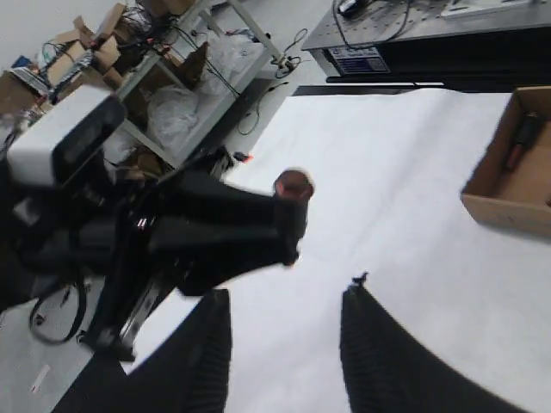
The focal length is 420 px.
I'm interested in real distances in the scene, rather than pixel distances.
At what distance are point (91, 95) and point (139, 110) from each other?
3098 mm

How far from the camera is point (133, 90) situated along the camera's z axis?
10.147 feet

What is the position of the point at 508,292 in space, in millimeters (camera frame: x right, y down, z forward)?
(216, 98, 402)

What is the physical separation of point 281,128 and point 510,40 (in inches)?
16.57

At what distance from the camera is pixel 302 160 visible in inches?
28.88

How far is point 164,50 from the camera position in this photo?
104.96 inches

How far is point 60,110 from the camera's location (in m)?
0.216

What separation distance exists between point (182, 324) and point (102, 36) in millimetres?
3050

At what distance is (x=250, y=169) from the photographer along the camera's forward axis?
0.827 metres

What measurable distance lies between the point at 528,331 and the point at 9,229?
402 millimetres

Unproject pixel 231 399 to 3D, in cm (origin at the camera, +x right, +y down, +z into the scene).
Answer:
(-6.0, 25.9, 52.2)

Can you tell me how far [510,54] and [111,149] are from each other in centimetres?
287.5

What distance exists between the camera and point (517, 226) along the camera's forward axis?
423 mm

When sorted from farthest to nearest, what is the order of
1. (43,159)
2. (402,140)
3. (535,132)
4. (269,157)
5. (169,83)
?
(169,83)
(269,157)
(402,140)
(535,132)
(43,159)

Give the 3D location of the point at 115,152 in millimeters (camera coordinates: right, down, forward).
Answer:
(-1161, -256, 3002)

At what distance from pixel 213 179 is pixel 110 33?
2.918 m

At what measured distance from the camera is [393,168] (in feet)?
1.936

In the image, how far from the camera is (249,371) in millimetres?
531

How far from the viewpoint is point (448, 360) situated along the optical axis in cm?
39.7

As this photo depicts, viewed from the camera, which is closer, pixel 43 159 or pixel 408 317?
pixel 43 159

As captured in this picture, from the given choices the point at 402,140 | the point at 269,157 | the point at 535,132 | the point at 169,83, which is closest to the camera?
the point at 535,132

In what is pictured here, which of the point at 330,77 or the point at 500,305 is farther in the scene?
the point at 330,77

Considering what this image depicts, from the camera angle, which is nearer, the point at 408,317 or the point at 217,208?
the point at 217,208
